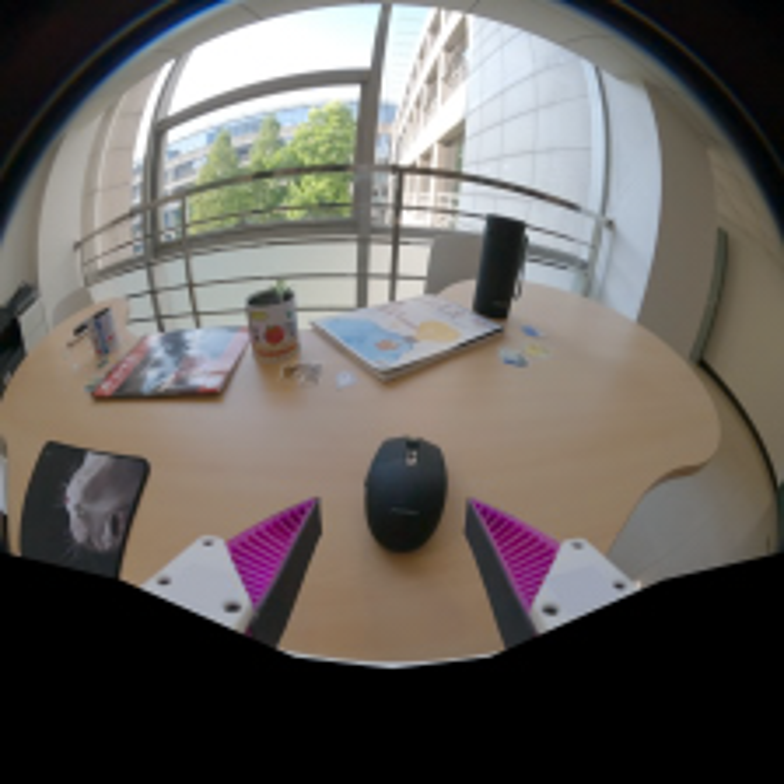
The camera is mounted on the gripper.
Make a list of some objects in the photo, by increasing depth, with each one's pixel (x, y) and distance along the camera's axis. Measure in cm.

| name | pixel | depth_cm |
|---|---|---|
| black computer mouse | [404, 484] | 21.5 |
| white patterned mug | [271, 320] | 37.6 |
| small sticker | [344, 379] | 38.3 |
| red magazine | [176, 362] | 38.6 |
| small sticker | [295, 372] | 38.9 |
| small sticker | [533, 348] | 49.8 |
| black cylindrical speaker | [505, 239] | 49.8 |
| white chair | [453, 257] | 120.5 |

